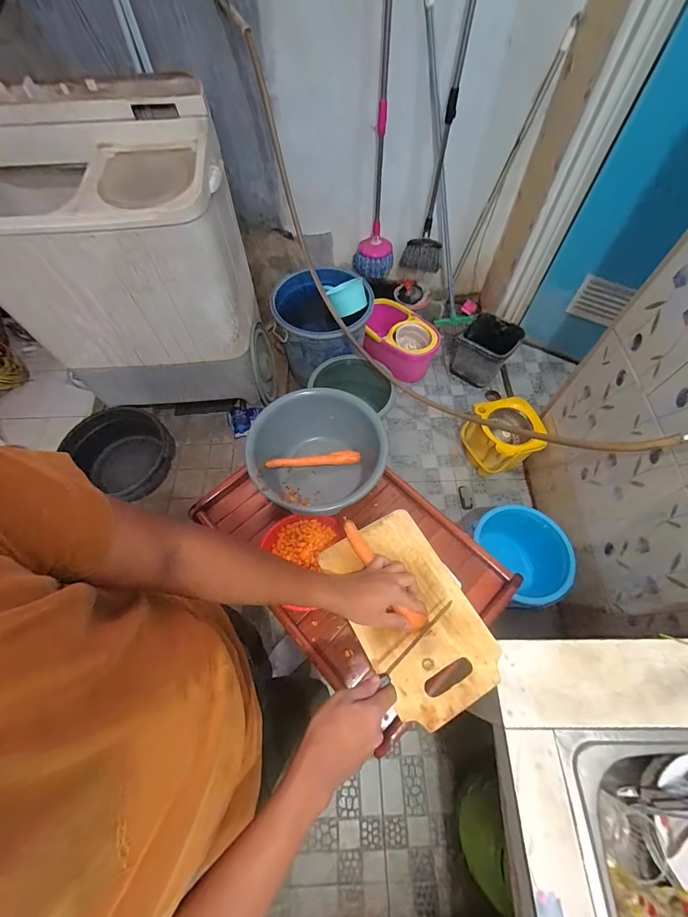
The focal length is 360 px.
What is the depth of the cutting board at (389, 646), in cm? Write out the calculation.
Edge pixels: (362, 528), (465, 710)
True span: about 33.2 cm
Span in pixels = sqrt((465 - 362)^2 + (710 - 528)^2) = 209 px
Depth = focal length * true span / span in pixels = 360 * 33.2 / 209 = 57.2 cm
